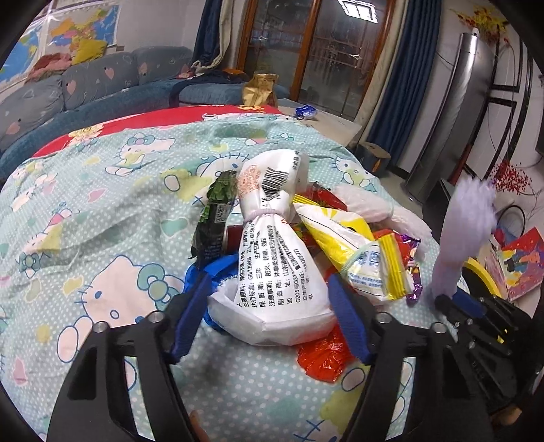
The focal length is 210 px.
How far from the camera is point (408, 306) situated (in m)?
0.163

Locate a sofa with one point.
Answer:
[101,85]

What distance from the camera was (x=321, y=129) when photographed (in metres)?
1.036

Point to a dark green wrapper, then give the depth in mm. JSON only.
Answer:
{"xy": [215, 218], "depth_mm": 137}

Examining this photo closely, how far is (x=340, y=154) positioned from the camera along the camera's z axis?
0.371 meters

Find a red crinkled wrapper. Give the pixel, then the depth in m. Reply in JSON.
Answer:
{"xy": [323, 353], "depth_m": 0.116}

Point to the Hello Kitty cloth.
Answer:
(101, 203)

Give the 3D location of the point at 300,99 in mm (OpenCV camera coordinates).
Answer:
(354, -1494, 2179)

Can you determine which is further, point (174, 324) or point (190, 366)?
point (190, 366)

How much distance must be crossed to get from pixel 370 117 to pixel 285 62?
1.220 metres

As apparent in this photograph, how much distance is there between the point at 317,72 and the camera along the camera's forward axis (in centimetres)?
189.1

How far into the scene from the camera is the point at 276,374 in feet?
0.367

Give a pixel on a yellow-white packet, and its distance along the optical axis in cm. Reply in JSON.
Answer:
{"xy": [356, 251], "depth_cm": 12.5}

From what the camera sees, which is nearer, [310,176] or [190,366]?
[190,366]

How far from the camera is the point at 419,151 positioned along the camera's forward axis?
5.360 ft

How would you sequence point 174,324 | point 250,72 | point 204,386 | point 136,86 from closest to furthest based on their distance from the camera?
point 174,324
point 204,386
point 136,86
point 250,72

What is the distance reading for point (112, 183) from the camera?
0.215m

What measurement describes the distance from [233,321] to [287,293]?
3.4 centimetres

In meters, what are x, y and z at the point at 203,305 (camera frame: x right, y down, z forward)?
(-0.034, 0.042, 0.096)

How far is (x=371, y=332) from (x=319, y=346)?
0.068 metres

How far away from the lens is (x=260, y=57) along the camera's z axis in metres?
2.021

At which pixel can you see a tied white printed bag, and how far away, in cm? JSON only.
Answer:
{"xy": [281, 272], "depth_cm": 11.3}

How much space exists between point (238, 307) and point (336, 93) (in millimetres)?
2500
